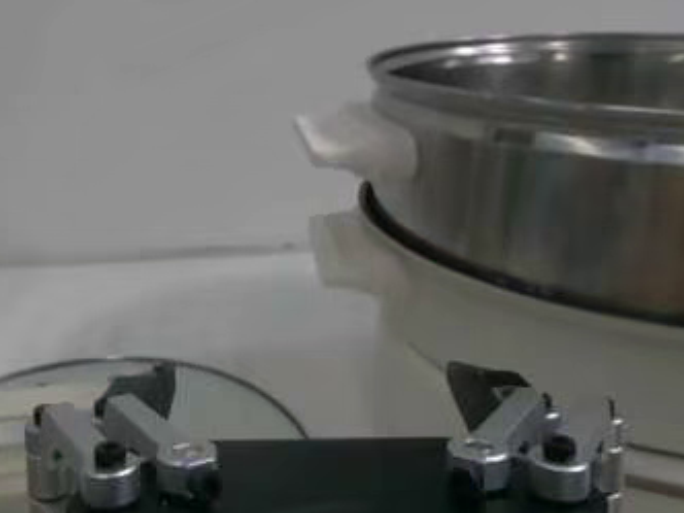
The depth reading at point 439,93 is 10 inches.
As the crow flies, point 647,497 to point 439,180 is 6 inches.
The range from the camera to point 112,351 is 20 inches.
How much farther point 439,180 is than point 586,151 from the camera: 2 inches.
